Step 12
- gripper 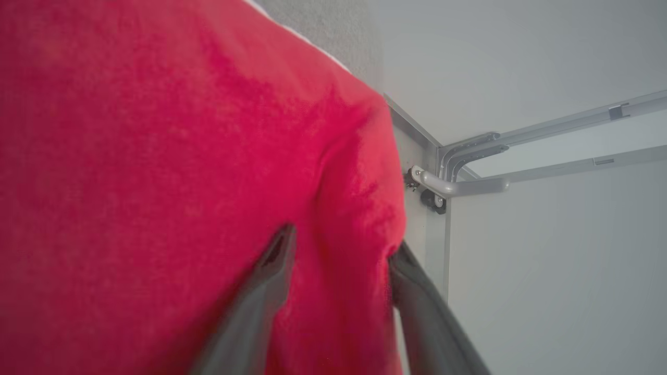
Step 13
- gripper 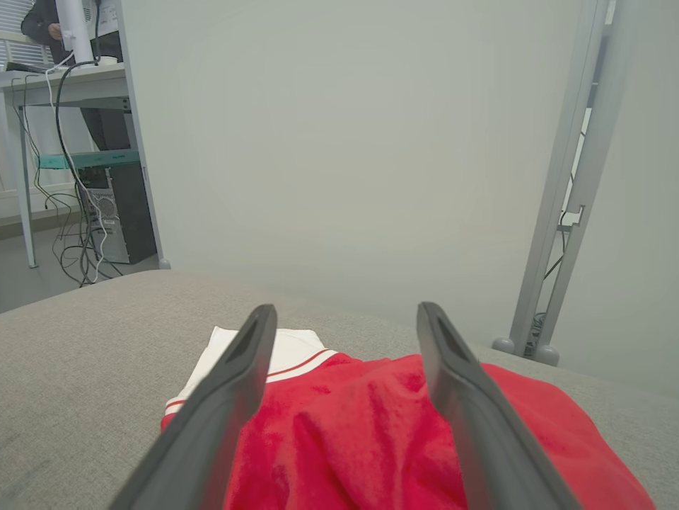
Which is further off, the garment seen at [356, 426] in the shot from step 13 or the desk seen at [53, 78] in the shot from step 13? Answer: The desk
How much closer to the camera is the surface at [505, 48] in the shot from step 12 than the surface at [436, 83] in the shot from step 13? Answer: 5.0 inches
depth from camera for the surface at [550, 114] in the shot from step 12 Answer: Approx. 23.7 inches
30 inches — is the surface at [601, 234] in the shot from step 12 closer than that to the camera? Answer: Yes
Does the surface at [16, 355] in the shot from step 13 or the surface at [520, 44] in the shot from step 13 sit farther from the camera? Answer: The surface at [520, 44] in the shot from step 13
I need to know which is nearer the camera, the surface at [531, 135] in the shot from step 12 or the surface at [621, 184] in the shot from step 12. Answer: The surface at [621, 184] in the shot from step 12
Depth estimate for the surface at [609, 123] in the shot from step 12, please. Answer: Approx. 21.1 inches
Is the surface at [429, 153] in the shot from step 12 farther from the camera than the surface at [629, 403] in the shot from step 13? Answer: Yes
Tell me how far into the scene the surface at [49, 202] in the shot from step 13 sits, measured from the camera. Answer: Approx. 94.2 inches
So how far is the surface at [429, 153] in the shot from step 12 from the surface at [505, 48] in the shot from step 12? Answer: Approx. 16.1 inches
